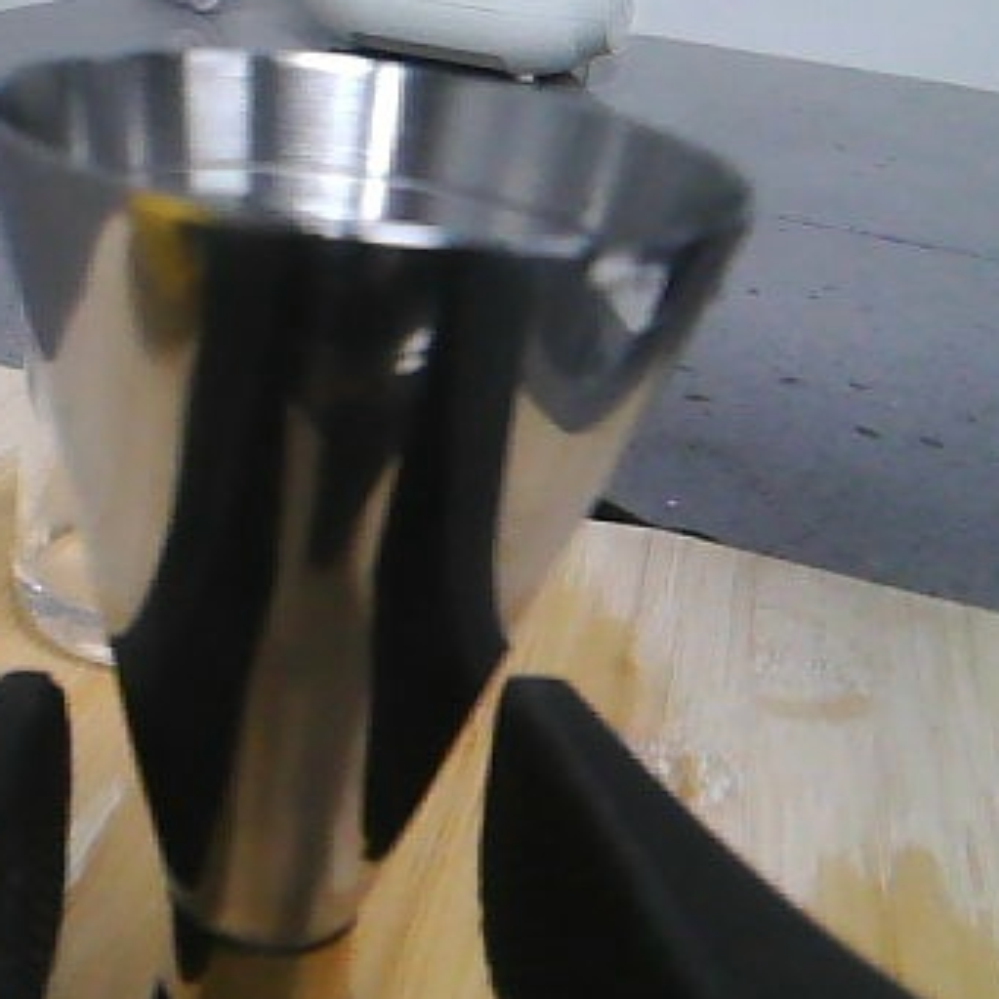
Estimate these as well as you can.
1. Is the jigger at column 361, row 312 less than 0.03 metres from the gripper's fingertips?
no
